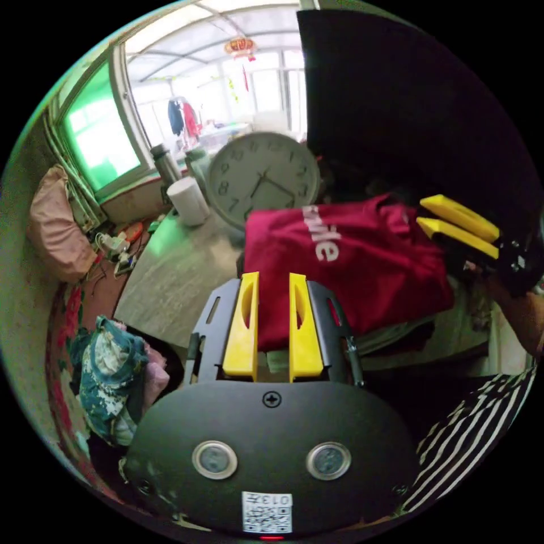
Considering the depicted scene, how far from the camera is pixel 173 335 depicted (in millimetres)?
275

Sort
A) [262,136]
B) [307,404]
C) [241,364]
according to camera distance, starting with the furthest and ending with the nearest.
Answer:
1. [262,136]
2. [241,364]
3. [307,404]

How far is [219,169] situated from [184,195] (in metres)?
0.13

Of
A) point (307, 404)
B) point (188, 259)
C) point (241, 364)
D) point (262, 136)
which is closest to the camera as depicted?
point (307, 404)

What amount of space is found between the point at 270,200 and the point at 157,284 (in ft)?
1.16

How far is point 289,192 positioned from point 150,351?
0.48 m

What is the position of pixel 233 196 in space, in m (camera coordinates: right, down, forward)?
(-0.098, -0.181, 0.335)

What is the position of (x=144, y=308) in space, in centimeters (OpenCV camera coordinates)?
(-33.2, 8.3, 31.6)

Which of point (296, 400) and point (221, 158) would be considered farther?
point (221, 158)

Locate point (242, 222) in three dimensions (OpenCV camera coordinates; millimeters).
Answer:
(-75, -119, 345)

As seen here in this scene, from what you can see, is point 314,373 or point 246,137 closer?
point 314,373

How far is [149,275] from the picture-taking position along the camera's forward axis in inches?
14.60

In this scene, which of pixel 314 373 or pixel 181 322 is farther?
pixel 181 322

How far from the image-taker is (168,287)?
338 mm

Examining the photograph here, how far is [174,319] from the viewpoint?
292mm

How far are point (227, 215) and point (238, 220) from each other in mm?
28

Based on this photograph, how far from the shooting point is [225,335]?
0.07 meters

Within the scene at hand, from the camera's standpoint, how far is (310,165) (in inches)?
12.05

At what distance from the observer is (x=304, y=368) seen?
0.06m

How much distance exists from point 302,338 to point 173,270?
403 mm

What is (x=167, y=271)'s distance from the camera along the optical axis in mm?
367

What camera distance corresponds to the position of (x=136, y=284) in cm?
36.2
